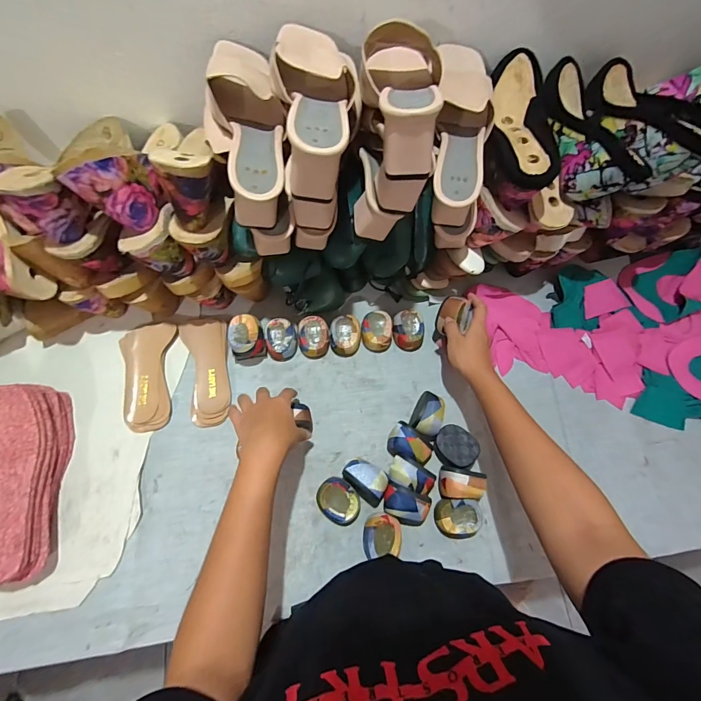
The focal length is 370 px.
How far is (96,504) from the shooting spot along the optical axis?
51.1 centimetres

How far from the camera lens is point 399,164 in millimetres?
354

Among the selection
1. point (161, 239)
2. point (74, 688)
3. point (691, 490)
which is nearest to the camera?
point (161, 239)

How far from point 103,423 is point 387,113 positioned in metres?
0.55

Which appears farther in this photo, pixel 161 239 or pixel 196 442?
pixel 196 442

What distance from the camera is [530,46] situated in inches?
19.84

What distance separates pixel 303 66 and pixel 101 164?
0.742 ft

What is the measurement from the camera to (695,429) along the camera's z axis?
1.892ft

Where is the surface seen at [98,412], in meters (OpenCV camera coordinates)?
(-0.375, 0.093, 0.553)

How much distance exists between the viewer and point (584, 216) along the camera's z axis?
20.61 inches

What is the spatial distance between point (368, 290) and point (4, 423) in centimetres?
55.2

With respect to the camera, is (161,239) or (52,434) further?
(52,434)

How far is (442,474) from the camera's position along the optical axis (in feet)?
1.72

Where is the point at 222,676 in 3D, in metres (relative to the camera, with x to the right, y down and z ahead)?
(-0.098, 0.250, 0.285)

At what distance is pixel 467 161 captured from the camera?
0.45m

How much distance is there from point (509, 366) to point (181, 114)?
62.3cm

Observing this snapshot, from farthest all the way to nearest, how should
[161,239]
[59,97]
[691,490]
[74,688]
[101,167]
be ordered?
[74,688] → [691,490] → [59,97] → [161,239] → [101,167]

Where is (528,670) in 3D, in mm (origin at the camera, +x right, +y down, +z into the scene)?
(93, 167, 194)

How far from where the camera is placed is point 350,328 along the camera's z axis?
1.918 ft

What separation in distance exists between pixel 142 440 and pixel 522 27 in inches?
30.11

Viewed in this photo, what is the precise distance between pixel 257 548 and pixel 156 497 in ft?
0.81

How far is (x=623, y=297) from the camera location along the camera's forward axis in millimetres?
625

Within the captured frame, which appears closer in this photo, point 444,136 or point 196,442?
point 444,136
